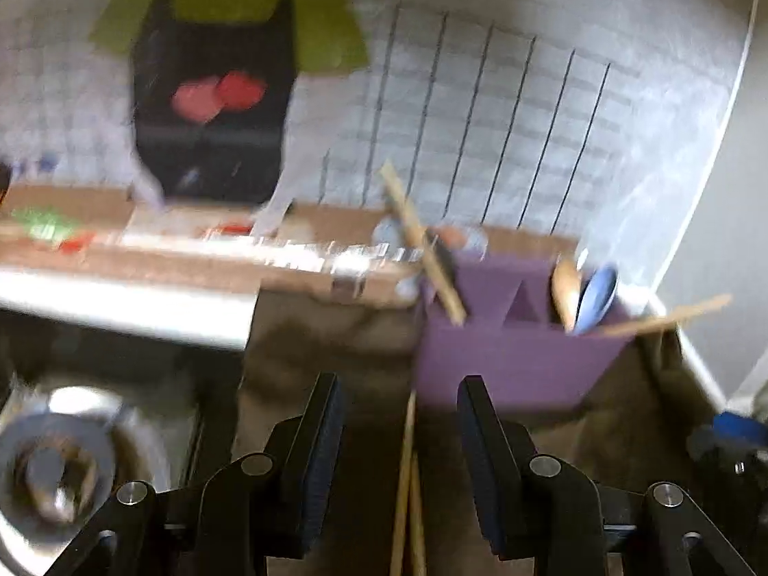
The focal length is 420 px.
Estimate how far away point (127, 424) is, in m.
0.27
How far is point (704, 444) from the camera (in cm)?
16.0
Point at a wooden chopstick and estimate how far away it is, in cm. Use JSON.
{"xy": [409, 418], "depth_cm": 33.3}
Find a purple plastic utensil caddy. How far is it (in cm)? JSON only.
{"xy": [512, 341], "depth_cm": 31.2}
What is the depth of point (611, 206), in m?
0.42
